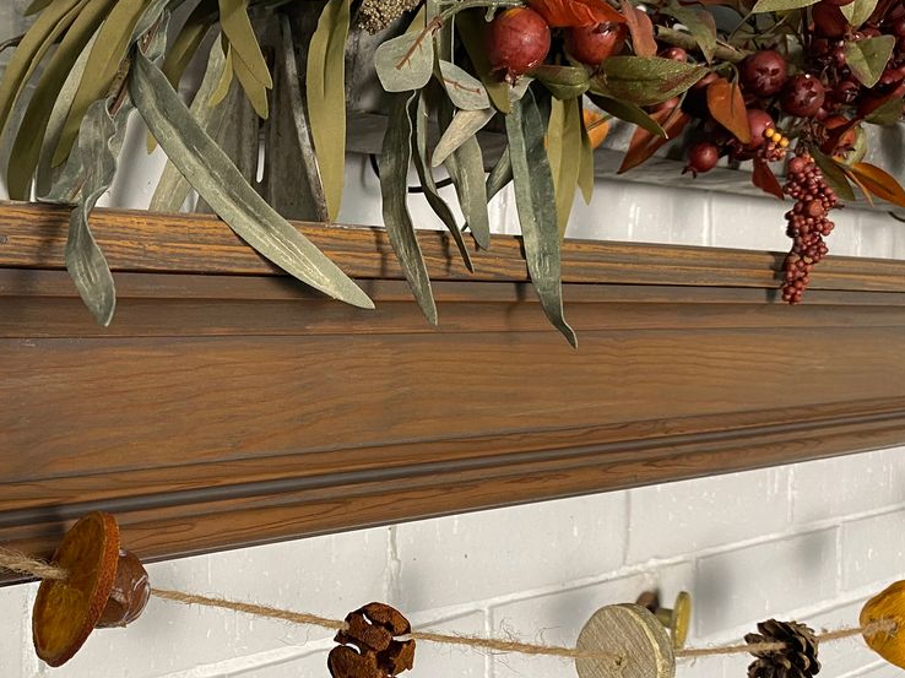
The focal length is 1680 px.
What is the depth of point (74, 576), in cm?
63.8
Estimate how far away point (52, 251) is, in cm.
62.6
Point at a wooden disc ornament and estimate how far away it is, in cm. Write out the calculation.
Position in the image: (87, 590)
Endpoints: (47, 663), (120, 529)
Apparent size = sqrt((120 - 47)^2 + (663 - 529)^2) = 153 px
Actual size: about 5.9 cm
Distance from the camera = focal length * actual size / apparent size = 1680 * 5.9 / 153 = 64.8 cm
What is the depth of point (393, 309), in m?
0.75
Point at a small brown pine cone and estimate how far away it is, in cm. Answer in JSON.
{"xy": [373, 655], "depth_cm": 75.6}
